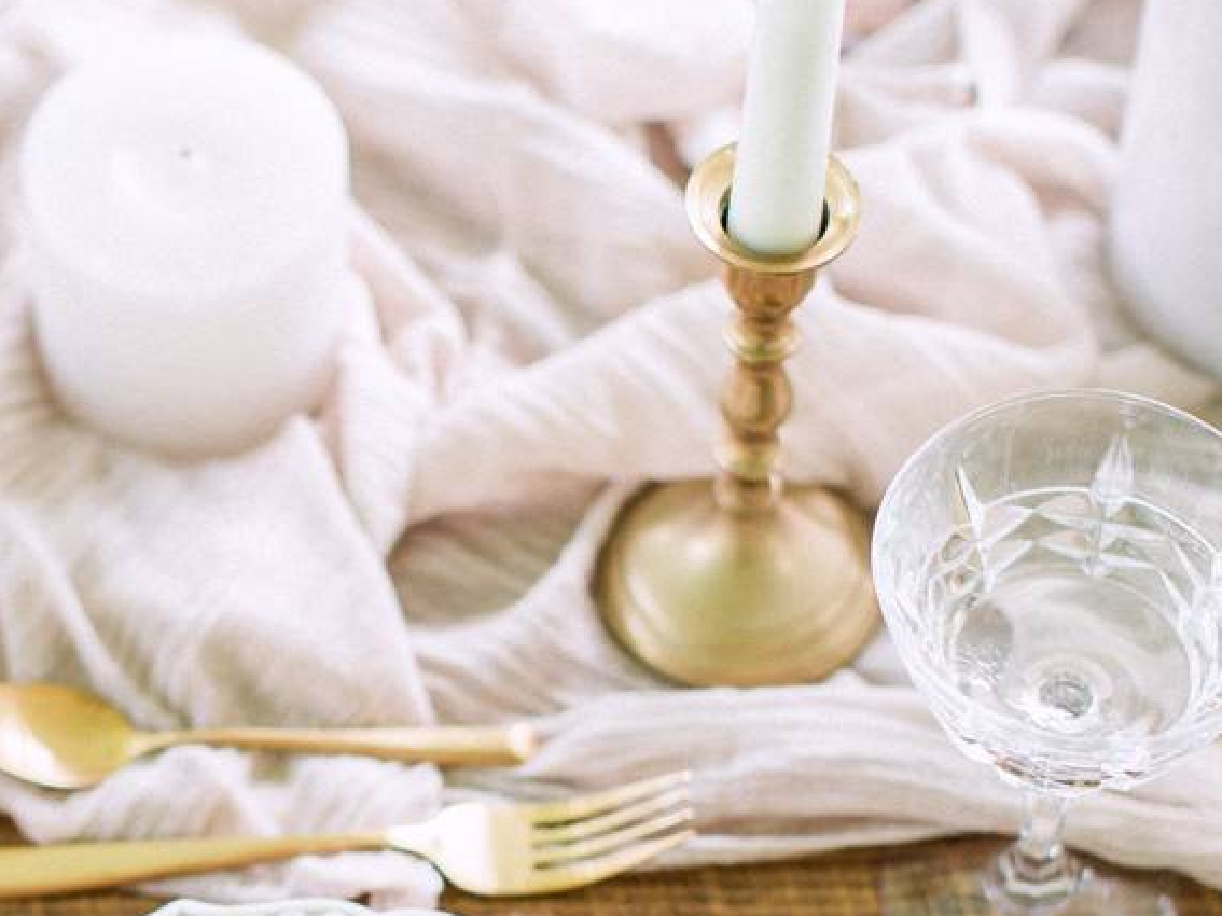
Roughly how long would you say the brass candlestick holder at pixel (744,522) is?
5.2 inches
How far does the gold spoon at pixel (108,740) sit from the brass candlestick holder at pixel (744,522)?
6.5 inches
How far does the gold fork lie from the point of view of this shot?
40.1 inches
